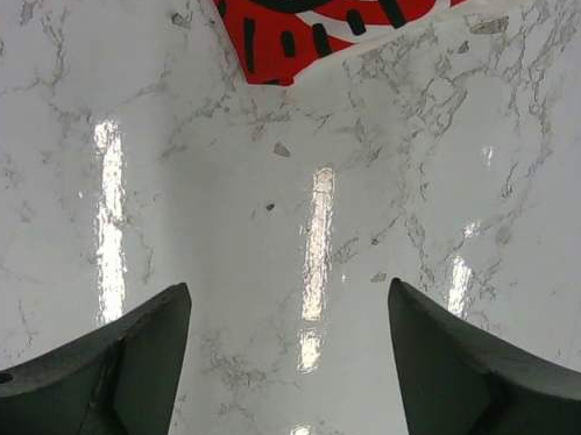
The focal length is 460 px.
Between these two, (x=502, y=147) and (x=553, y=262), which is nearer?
(x=502, y=147)

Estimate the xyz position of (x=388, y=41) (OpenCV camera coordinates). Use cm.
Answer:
(5.6, -10.1, 26.6)

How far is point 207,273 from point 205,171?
0.06 metres

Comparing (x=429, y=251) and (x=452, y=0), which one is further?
(x=429, y=251)

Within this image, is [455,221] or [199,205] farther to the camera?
[455,221]

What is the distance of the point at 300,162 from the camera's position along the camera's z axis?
26.9cm

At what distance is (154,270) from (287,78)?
130 millimetres

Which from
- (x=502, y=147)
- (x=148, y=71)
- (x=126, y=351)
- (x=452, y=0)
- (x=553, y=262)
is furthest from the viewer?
(x=553, y=262)

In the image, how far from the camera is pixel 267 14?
8.68 inches

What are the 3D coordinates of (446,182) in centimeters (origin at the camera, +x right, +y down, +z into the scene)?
(10.0, -2.3, 29.3)

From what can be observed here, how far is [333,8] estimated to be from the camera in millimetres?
216

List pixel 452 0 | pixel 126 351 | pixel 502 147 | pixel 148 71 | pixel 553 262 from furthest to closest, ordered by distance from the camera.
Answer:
pixel 553 262 → pixel 502 147 → pixel 148 71 → pixel 452 0 → pixel 126 351

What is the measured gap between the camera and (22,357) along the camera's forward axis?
0.26 meters

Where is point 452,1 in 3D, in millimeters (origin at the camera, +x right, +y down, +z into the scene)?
(72, -96, 206)

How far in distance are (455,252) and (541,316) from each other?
95 millimetres

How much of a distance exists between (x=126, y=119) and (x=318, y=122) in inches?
4.16

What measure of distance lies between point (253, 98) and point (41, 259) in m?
0.15

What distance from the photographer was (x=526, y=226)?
31.3 centimetres

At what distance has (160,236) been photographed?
259mm

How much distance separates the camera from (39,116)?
0.23m

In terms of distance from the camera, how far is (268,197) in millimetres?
269

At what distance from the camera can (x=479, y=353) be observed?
0.09 meters
